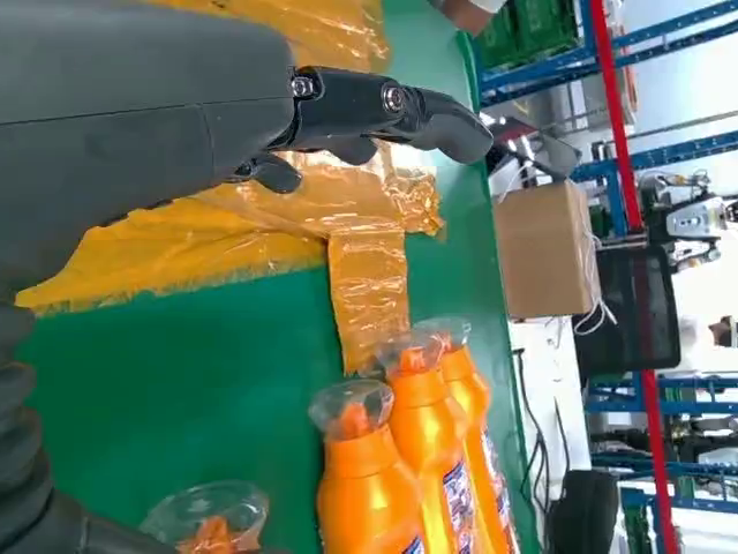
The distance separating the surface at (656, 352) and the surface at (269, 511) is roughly 193 cm.
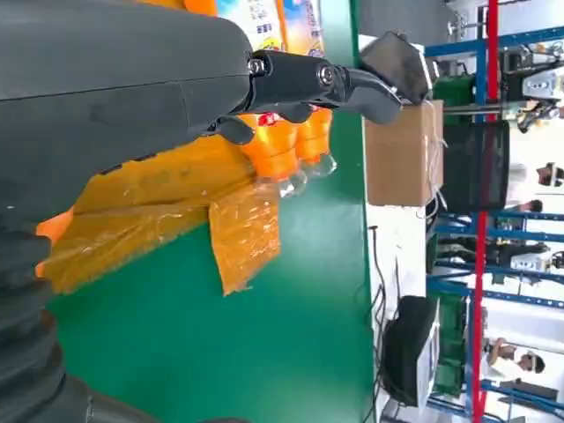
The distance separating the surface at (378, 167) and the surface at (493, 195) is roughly 139 cm.
